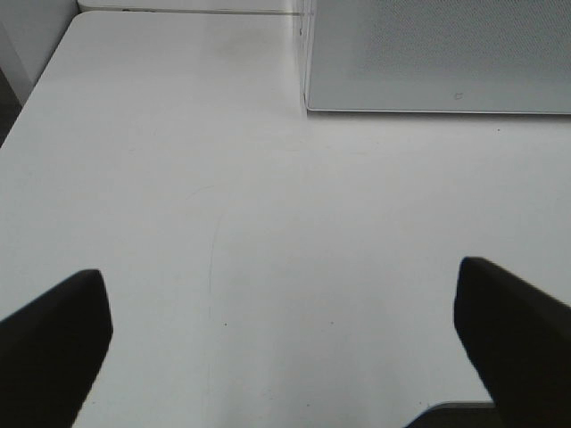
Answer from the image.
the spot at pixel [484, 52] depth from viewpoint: 0.465 m
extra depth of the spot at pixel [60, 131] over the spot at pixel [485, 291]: 0.409 m
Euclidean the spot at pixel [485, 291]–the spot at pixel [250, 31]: 0.620 m
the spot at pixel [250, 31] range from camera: 0.658 m
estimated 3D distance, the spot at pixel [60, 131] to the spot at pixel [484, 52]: 0.477 m
